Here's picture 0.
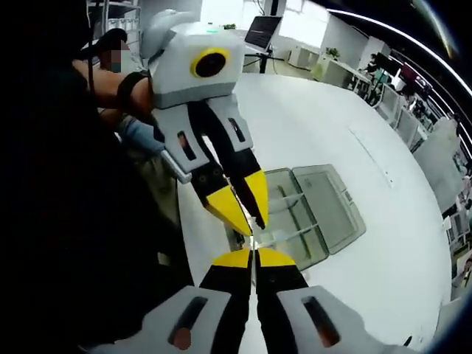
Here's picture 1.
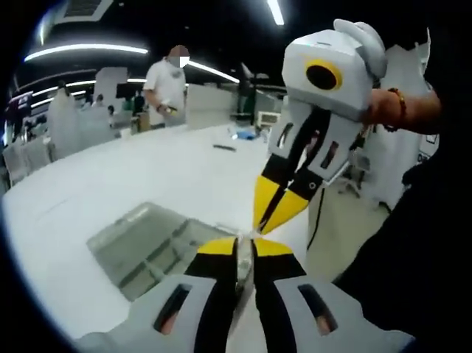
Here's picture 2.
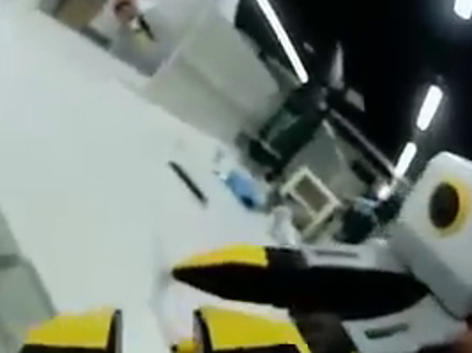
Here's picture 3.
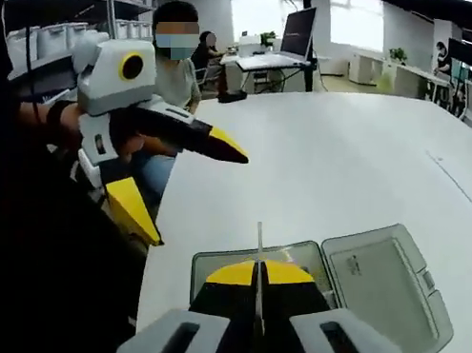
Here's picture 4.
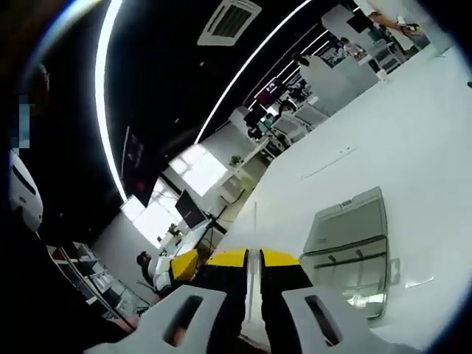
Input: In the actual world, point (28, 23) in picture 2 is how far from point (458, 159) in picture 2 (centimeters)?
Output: approximately 96.3 cm
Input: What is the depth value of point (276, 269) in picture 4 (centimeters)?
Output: approximately 7.9 cm
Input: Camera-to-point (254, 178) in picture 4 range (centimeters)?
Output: approximately 446.2 cm
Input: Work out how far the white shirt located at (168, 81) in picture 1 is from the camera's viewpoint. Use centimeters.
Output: approximately 122.4 cm
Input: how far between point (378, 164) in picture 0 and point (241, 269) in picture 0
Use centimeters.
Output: approximately 56.2 cm
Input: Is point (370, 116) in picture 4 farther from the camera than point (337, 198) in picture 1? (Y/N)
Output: N
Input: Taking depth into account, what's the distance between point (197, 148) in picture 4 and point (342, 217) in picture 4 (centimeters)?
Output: approximately 594.9 cm
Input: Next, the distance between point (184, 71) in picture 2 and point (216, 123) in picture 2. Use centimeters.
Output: approximately 38.2 cm
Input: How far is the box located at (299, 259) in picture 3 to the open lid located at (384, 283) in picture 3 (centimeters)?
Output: approximately 9.7 cm
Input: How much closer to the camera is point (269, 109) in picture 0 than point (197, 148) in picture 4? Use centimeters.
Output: 521.3 cm
